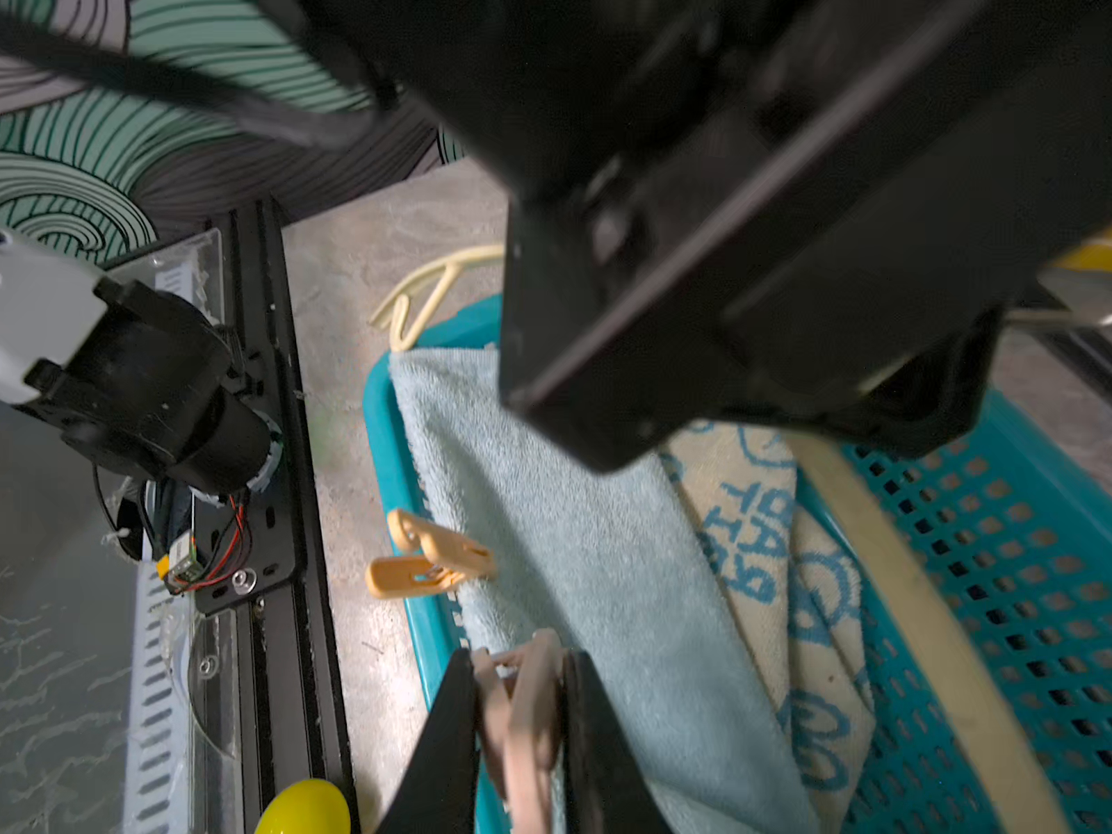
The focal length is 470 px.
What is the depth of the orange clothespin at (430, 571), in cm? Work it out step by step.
True size ≈ 2.4 cm
Edge pixels: (421, 595), (447, 529)
Size in the image = sqrt((447 - 421)^2 + (595 - 529)^2) = 71 px
Distance from the camera = focal length * true size / size in the image = 470 * 2.4 / 71 = 15.9 cm
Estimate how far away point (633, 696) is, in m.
0.20
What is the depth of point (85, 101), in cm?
40.6
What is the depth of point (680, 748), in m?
0.20
